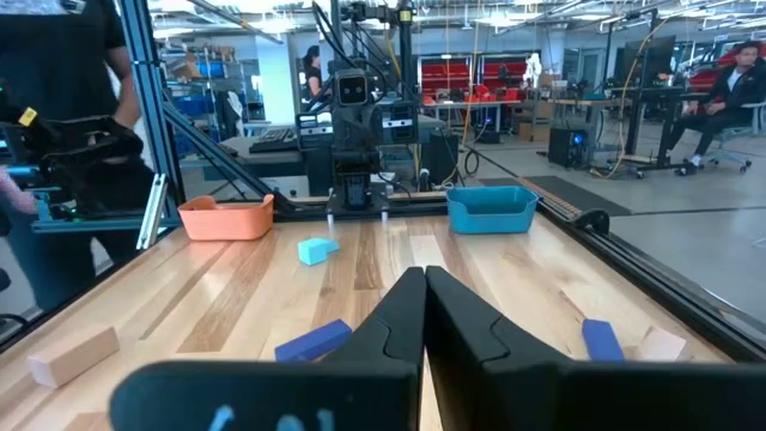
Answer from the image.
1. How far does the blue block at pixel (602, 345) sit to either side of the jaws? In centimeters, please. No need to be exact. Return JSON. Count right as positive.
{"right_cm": 19}
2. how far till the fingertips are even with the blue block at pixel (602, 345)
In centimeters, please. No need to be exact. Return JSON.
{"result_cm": 21}
